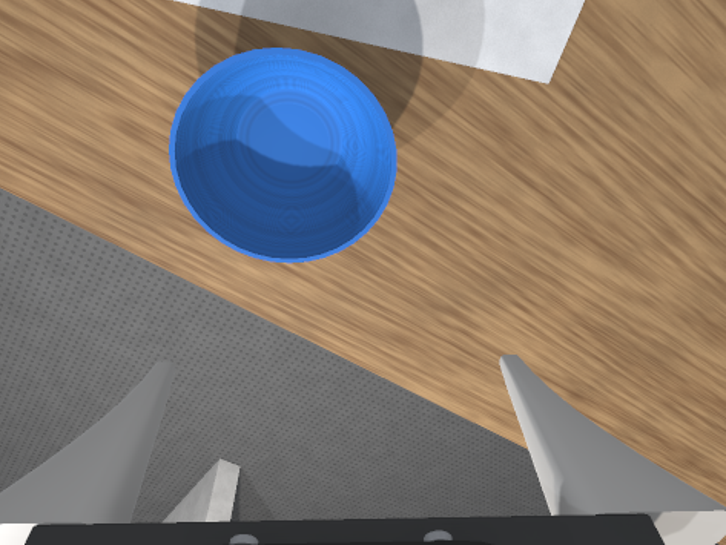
How far apart are the jaw tips and the bowl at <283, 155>? Use cm. A rough figure will do.
Answer:
19
I need the approach-axis distance from the fingertips to the spot at <353, 9>. Use cm. A rough figure will do.
Answer:
19
How far forward until the jaws are level with the spot at <220, 25>? Use cm. A rough figure will do.
Answer:
19
Approach-axis distance from fingertips to the spot at <63, 31>, please. Use cm. A rough figure will do.
Answer:
19
is the spot at <220, 25> left of the jaws
Answer:
Yes.
Is the spot at <63, 31> to the gripper's left or to its right?
Answer:
left
Is the spot at <353, 9> on the gripper's right or left side?
Answer:
right
